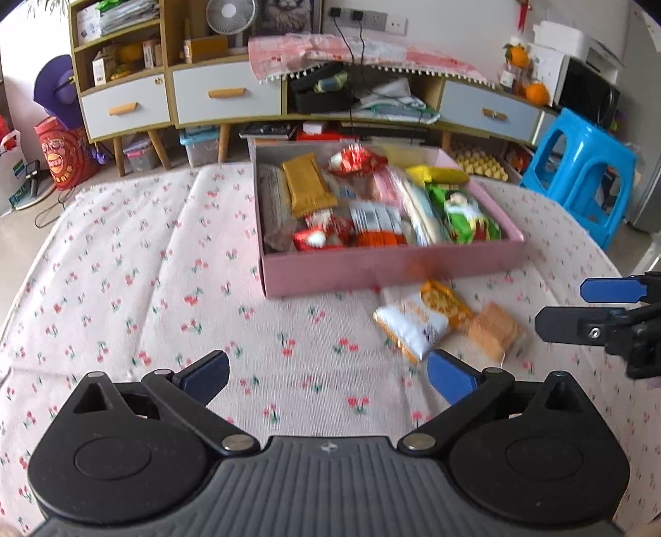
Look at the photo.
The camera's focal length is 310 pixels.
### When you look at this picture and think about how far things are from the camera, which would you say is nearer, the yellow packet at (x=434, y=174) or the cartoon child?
The cartoon child is the nearer one.

